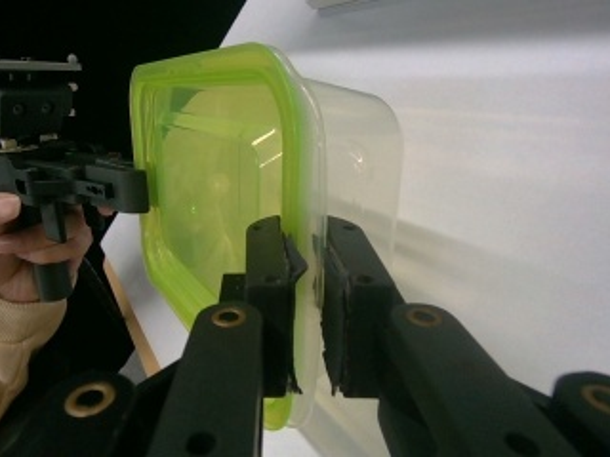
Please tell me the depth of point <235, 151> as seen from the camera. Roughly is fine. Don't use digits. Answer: Eighteen centimetres.
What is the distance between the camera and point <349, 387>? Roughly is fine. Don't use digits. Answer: Eight centimetres.
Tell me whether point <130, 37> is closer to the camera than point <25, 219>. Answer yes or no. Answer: No.
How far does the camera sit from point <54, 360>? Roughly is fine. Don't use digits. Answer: Forty-one centimetres.
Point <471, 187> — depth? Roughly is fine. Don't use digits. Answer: Eighteen centimetres.
